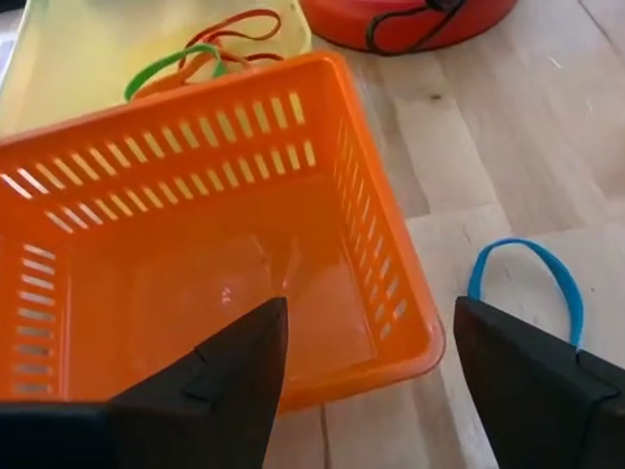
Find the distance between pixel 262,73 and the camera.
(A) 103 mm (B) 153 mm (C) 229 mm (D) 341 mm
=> B
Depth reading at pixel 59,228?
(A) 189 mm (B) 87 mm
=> A
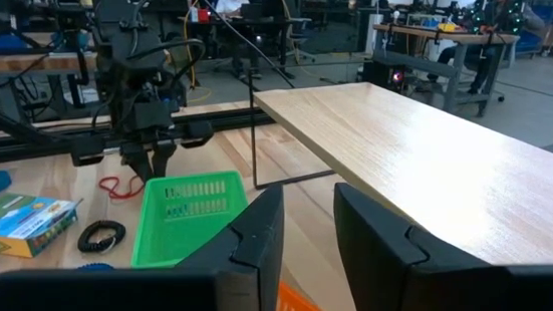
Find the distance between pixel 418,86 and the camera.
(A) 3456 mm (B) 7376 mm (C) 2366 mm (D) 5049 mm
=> A
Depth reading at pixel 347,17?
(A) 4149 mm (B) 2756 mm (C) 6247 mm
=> A
